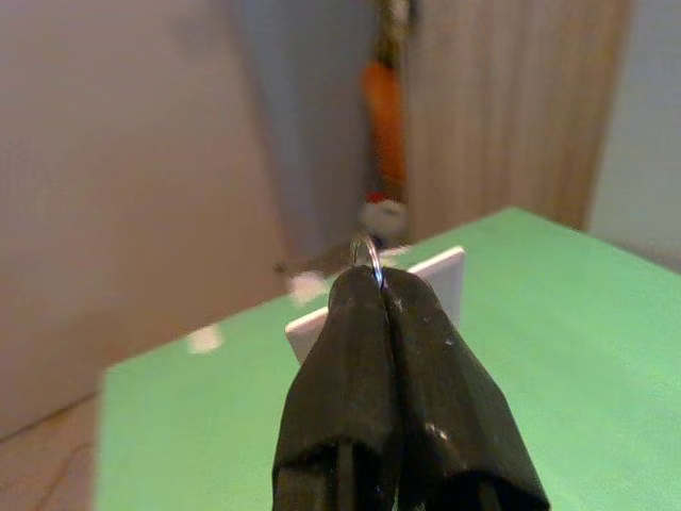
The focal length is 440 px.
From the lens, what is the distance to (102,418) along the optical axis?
0.419 metres

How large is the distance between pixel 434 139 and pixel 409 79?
13.4cm

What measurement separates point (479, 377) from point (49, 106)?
985mm

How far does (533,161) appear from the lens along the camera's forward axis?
0.750m

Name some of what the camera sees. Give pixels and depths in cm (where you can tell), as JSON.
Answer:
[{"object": "keys", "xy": [365, 252]}, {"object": "flat white tag", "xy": [441, 279], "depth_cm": 12.9}]

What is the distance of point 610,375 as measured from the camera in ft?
1.246

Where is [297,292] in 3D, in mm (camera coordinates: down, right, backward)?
(45, -58, -547)

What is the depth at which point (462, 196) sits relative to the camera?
2.940ft

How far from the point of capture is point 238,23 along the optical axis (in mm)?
908

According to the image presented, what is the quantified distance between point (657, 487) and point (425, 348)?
34.2cm

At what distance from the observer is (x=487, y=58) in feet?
2.421

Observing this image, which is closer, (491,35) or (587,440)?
(587,440)

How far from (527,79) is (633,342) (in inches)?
18.57

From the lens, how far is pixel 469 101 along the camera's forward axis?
0.798 meters

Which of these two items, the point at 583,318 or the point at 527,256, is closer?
the point at 583,318

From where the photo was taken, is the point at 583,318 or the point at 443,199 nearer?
the point at 583,318

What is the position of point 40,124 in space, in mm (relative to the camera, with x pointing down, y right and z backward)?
(-250, -570, -811)

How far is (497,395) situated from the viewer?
0.065 metres
